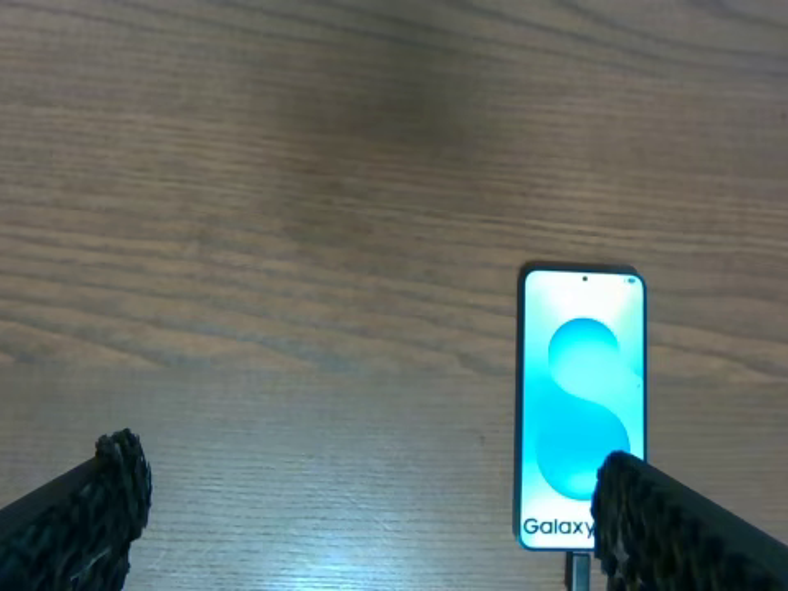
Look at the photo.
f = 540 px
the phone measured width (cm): 7.5
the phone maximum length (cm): 15.9
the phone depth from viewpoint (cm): 30.6
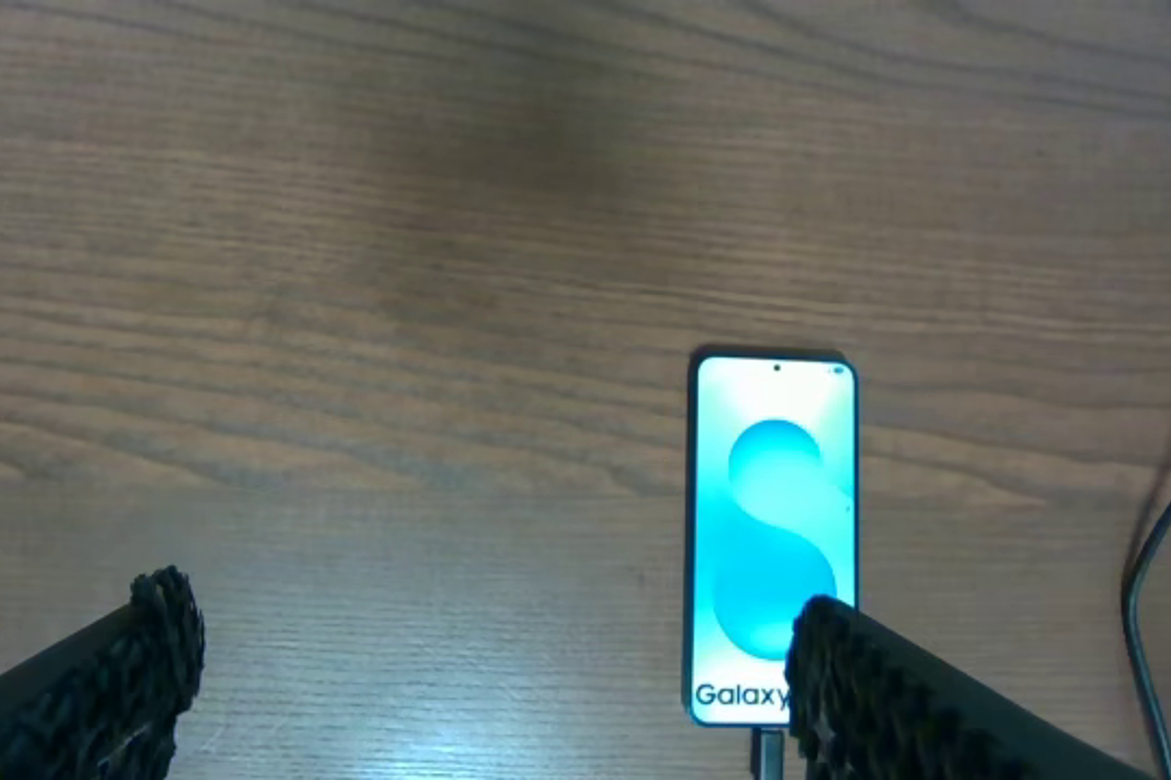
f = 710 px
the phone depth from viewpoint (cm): 30.6
